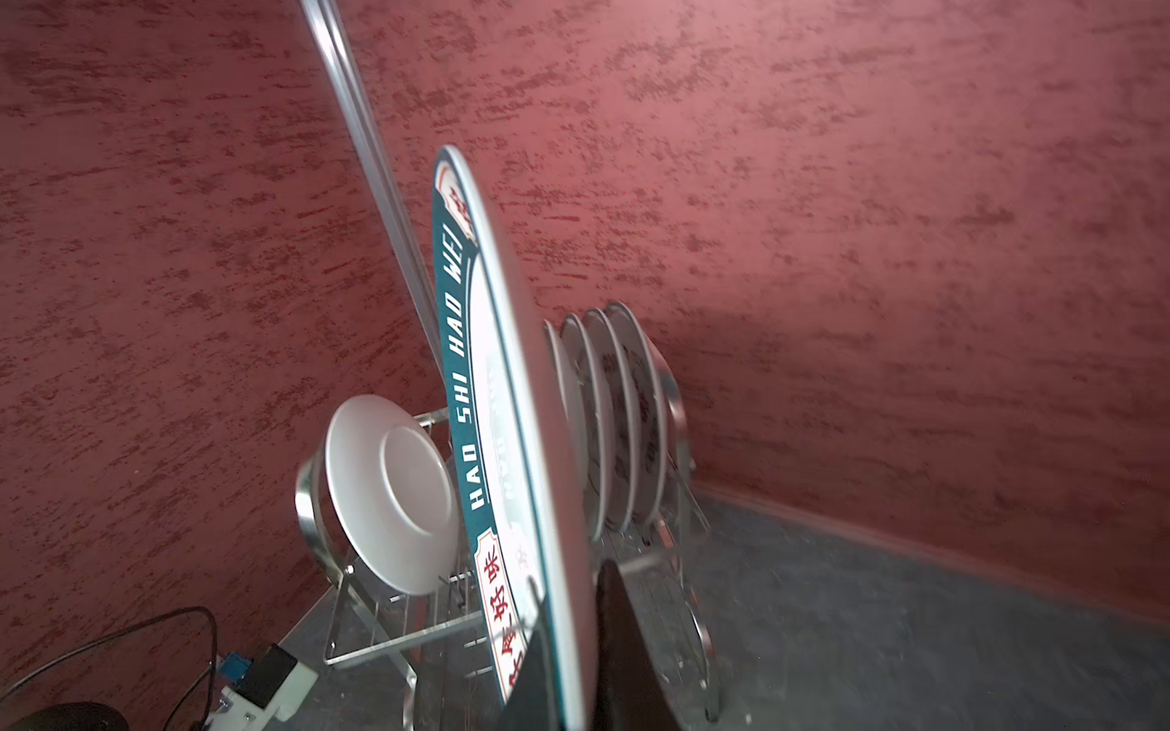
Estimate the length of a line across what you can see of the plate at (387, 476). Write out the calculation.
Physical span ~ 17.3 cm
Edges: (359, 395), (425, 593)
Span in the image = sqrt((425 - 359)**2 + (593 - 395)**2) = 209 px
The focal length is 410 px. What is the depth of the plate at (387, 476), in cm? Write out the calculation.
Distance from the camera = focal length * physical span / span in the image = 410 * 17.3 / 209 = 33.9 cm
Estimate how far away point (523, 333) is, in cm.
7.8
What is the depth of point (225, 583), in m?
0.62
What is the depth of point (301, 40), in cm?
62.0
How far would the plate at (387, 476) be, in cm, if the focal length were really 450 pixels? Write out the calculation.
Distance from the camera = focal length * physical span / span in the image = 450 * 17.3 / 209 = 37.2 cm
